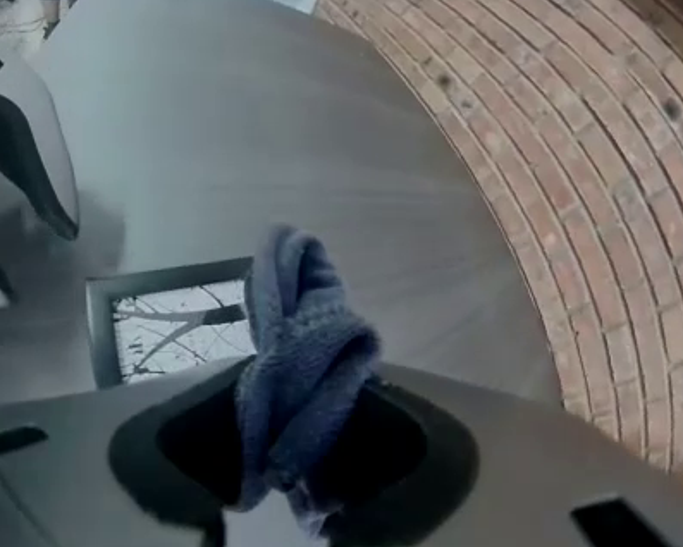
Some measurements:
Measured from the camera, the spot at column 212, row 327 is 15.9 cm away.
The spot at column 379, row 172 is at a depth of 35.3 cm.
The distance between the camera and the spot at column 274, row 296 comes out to 9.6 cm.
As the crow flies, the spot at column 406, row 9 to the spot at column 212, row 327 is 97.0 cm.
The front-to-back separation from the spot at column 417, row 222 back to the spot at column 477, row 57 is 12.4 cm.
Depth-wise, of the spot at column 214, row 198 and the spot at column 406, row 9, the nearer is the spot at column 214, row 198.
